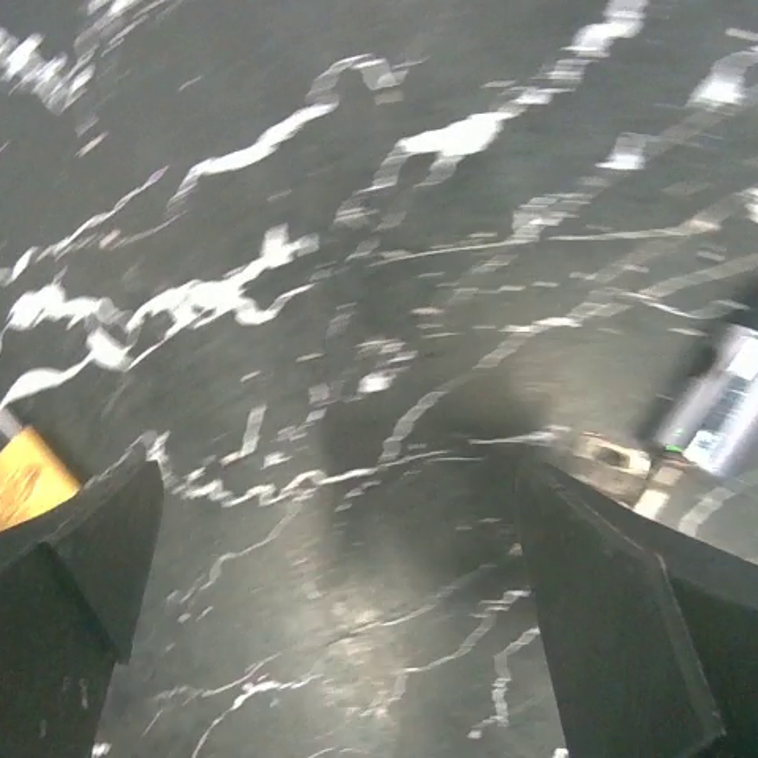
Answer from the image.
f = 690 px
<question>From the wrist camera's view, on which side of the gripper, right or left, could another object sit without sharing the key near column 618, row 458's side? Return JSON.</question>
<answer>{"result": "left"}</answer>
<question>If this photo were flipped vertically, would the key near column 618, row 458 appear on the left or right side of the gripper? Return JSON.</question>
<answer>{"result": "right"}</answer>
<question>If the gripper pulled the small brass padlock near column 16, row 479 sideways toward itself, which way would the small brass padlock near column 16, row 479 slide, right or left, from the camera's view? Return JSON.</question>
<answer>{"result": "right"}</answer>
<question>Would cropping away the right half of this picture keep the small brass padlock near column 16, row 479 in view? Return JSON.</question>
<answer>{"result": "yes"}</answer>
